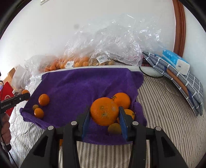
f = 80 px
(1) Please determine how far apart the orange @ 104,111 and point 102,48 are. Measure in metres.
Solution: around 0.278 meters
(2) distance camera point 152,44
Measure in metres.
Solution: around 0.177 meters
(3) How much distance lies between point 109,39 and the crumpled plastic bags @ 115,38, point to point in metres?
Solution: around 0.031 meters
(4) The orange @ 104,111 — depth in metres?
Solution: around 0.100 meters
